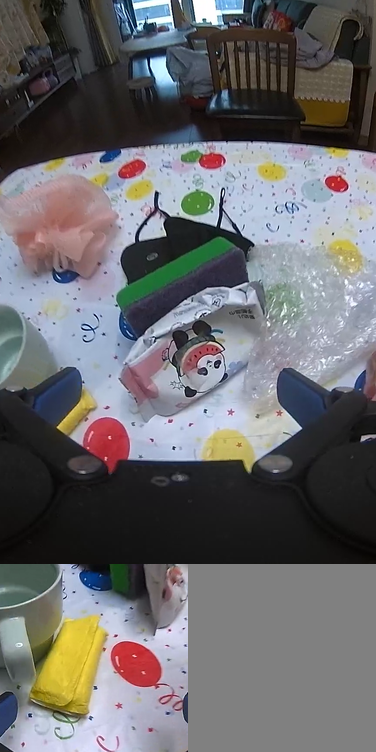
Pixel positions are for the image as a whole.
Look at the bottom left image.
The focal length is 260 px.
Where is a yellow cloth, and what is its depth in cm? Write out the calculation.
Location: (70, 665)
Edges: (46, 656), (97, 668)
Apparent size = √((97 - 46)² + (668 - 656)²) = 52 px
True size ≈ 4.1 cm
Depth = focal length × true size / apparent size = 260 × 4.1 / 52 = 20.5 cm
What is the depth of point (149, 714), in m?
0.193
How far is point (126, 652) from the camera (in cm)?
23.6
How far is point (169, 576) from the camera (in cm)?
26.7
